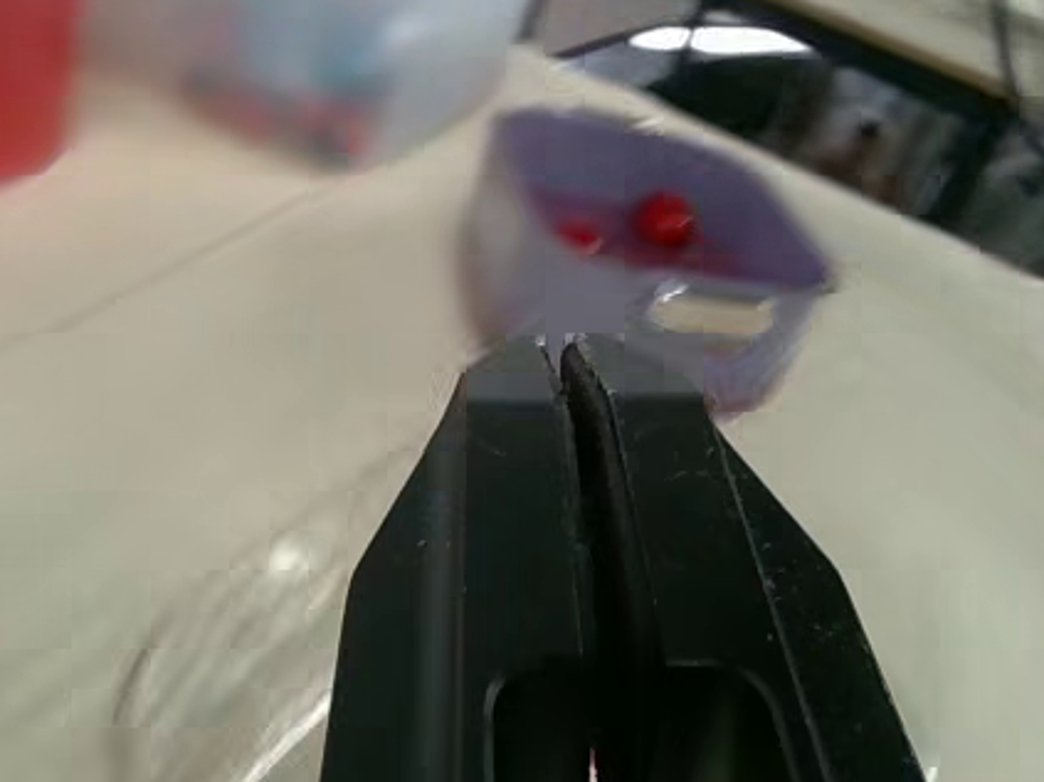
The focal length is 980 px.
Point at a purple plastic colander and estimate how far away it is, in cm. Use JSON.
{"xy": [561, 282], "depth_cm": 38.1}
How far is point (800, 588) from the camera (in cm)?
6.2
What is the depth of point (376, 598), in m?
0.062
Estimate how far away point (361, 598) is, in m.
0.063
